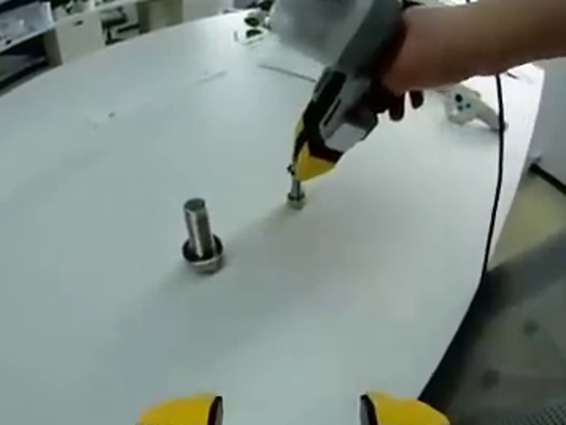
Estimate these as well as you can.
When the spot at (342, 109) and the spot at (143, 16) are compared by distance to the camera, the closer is the spot at (342, 109).
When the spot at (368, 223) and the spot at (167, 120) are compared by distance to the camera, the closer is the spot at (368, 223).
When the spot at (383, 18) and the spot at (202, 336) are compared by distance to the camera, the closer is the spot at (383, 18).
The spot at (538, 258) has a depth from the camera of 25.9cm.
